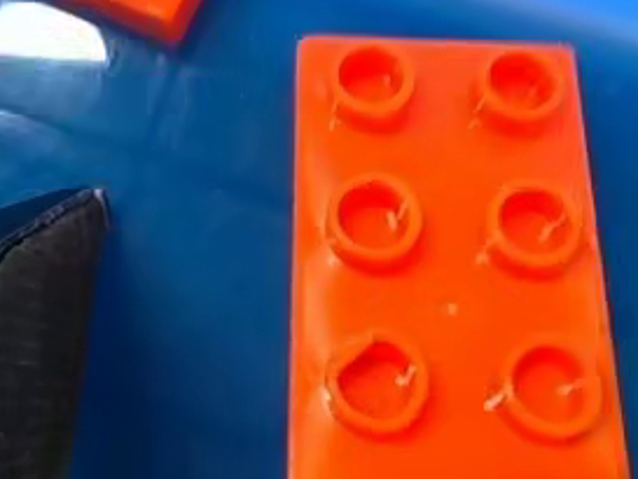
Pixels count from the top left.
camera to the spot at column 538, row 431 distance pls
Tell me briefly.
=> 8.1 cm or so.
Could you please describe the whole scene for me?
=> A bright orange toy brick with hollow round studs lies on a glossy blue surface, running past the bottom of the view. Part of another orange object shows at the top left, near a bright reflection. A dark, pointed shape, which may be a gripper finger, comes in from the left edge.
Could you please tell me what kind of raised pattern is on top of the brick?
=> Two columns of hollow round studs
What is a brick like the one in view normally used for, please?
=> Building things in play
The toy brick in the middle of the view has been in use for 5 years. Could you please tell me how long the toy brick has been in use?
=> The toy brick has been in use for 5 years.
